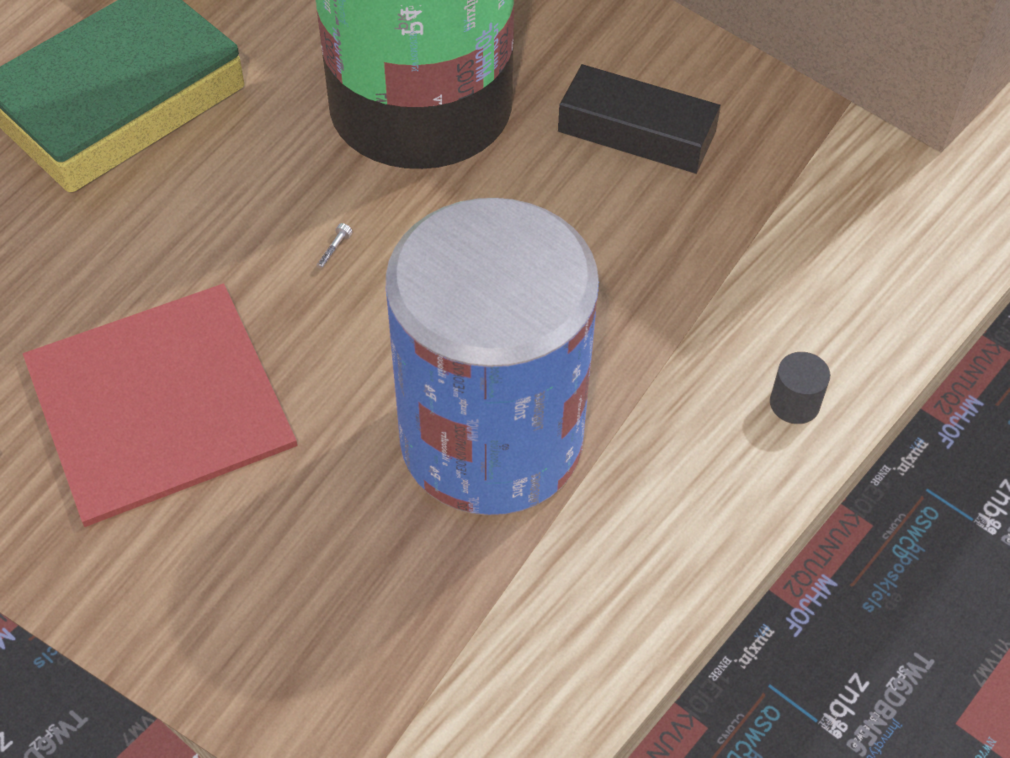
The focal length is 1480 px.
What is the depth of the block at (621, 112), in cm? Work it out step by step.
Actual span ≈ 7.1 cm
Endpoints: (563, 95), (711, 140)
Span in pixels = √((711 - 563)² + (140 - 95)²) = 155 px
Distance = focal length × actual span / span in pixels = 1480 × 7.1 / 155 = 67.8 cm
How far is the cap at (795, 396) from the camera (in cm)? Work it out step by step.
Actual span ≈ 3.0 cm
Endpoints: (787, 422), (810, 353)
Span in pixels = √((810 - 787)² + (422 - 353)²) = 73 px
Distance = focal length × actual span / span in pixels = 1480 × 3.0 / 73 = 60.8 cm
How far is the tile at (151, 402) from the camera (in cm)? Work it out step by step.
Actual span ≈ 8.8 cm
Endpoints: (53, 440), (259, 361)
Span in pixels = √((259 - 53)² + (440 - 361)²) = 221 px
Distance = focal length × actual span / span in pixels = 1480 × 8.8 / 221 = 58.9 cm
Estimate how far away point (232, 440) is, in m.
0.596
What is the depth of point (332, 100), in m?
0.685
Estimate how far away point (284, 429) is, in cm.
59.9
